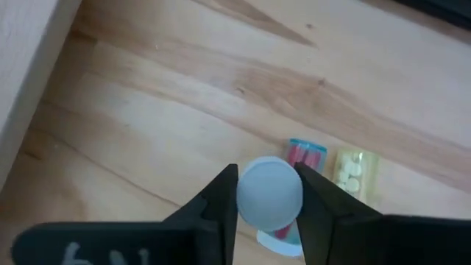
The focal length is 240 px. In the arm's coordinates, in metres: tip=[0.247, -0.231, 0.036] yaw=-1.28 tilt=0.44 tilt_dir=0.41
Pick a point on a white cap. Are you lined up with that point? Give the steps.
White cap: at (270, 184)
Where the gripper would land: (263, 173)
Offset right in the picture ≈ 0.002 m
Offset up in the picture ≈ -0.002 m
Picture right, in the arm's axes = (cos(yaw), sin(yaw)) = (cos(-1.28), sin(-1.28)) = (0.287, -0.958)
Picture up, in the arm's axes = (-sin(yaw), cos(yaw)) = (0.958, 0.287)
Move = offset right * picture right + offset up * picture up = 0.002 * (0.287, -0.958) + (-0.002) * (0.958, 0.287) = (-0.001, -0.002) m
Goal = tip + move = (0.247, -0.231) + (-0.001, -0.002) = (0.246, -0.233) m
Distance to move = sqrt((-0.001)^2 + (-0.002)^2) = 0.002 m
Lined up (within 0.02 m)? 0.002 < 0.02, so yes
